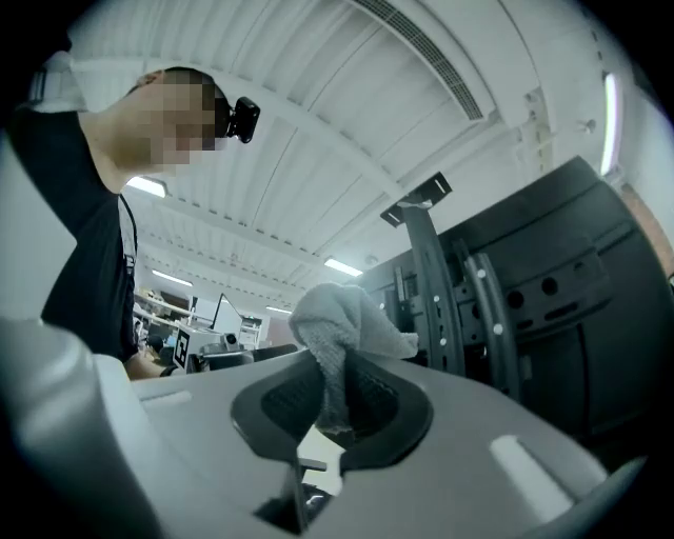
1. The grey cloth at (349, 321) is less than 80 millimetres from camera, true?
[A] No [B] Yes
A
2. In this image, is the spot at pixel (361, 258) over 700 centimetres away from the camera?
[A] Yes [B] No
B
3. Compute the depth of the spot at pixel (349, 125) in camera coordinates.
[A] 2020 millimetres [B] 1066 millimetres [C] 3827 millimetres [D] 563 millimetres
B
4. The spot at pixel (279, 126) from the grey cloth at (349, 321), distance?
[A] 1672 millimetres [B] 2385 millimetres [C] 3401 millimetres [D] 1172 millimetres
A
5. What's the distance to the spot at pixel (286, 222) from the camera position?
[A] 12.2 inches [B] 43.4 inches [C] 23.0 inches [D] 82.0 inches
D
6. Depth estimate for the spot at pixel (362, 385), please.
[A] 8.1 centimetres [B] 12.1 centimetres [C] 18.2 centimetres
A
